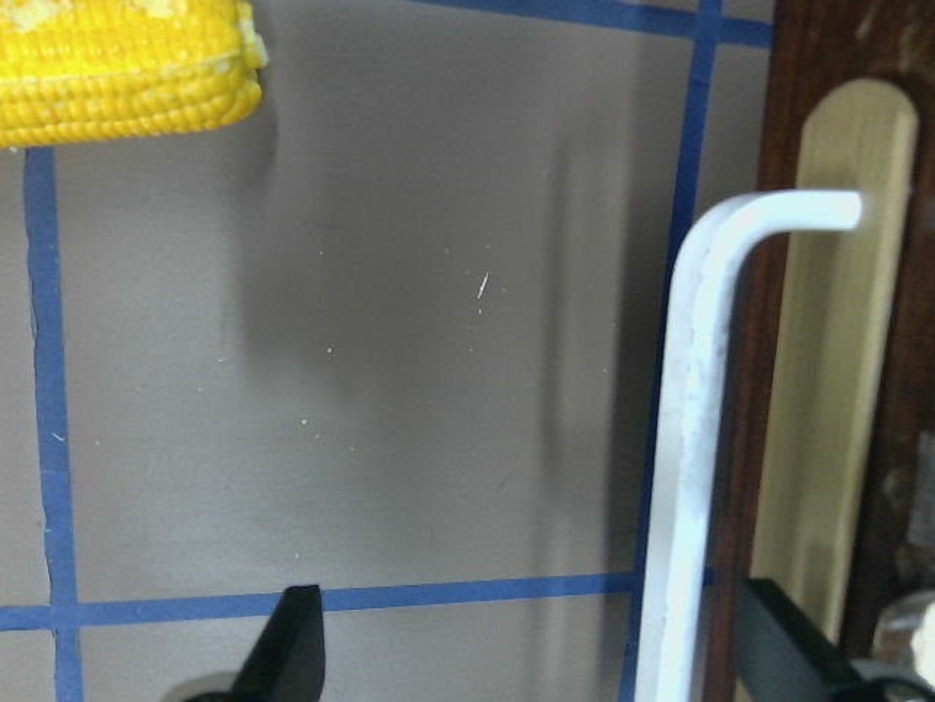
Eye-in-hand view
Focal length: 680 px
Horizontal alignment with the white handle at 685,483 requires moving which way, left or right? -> It's right for the white handle at 685,483.
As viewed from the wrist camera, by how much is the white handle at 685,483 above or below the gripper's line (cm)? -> A correction of 3.3 cm up.
